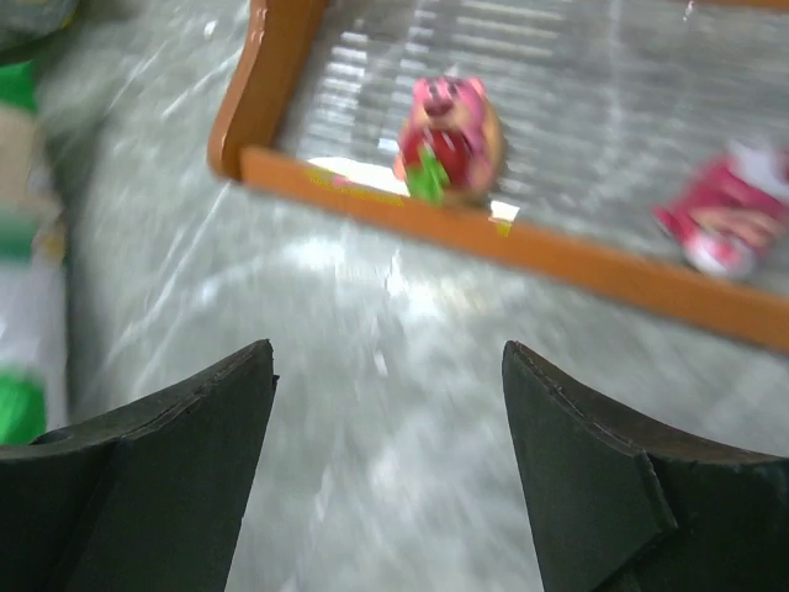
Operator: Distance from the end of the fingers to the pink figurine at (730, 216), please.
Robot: 14.3 cm.
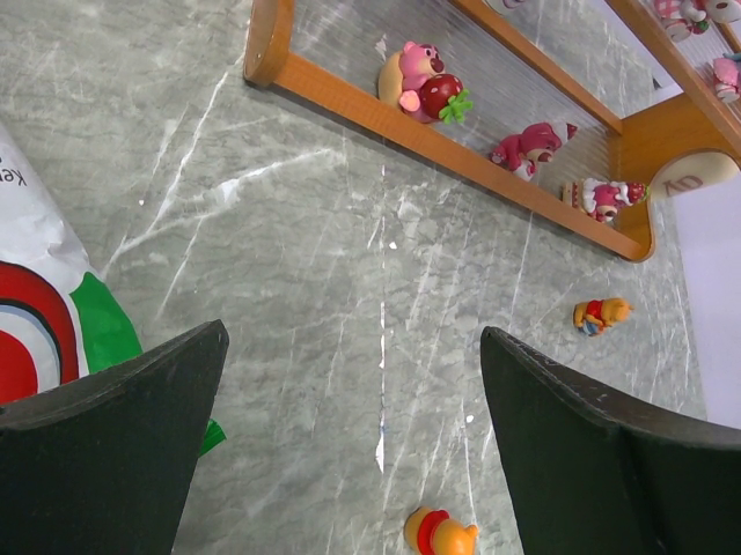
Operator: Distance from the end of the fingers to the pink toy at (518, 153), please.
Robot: 31.6 cm.
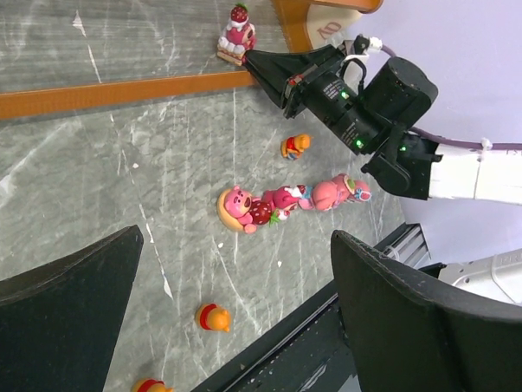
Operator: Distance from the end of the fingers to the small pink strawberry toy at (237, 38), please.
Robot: 37.6 cm.
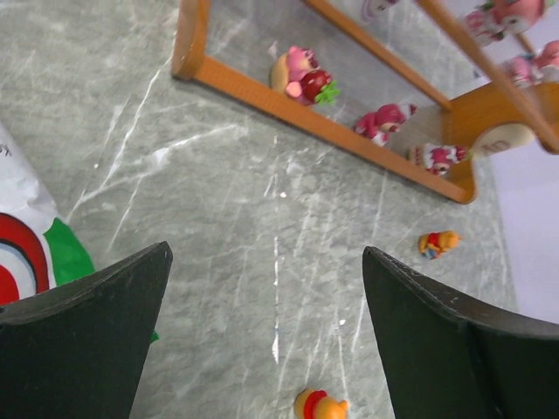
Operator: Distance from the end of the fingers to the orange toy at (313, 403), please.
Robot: 19.2 cm.
